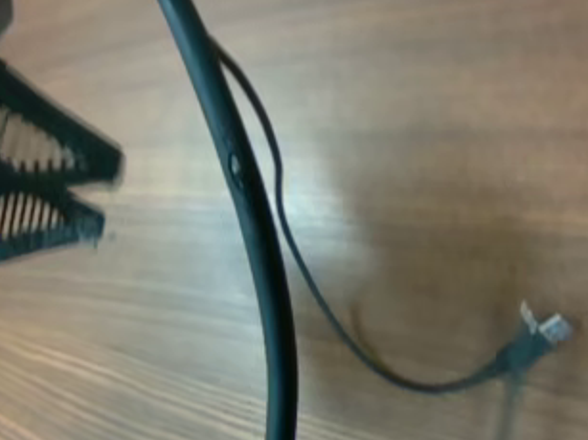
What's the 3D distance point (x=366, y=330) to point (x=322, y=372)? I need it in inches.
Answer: around 1.6 in
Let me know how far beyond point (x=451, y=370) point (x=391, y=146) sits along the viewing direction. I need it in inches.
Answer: around 2.0 in
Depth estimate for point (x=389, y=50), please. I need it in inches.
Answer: around 16.3 in
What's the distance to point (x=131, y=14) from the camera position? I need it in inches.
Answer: around 22.6 in
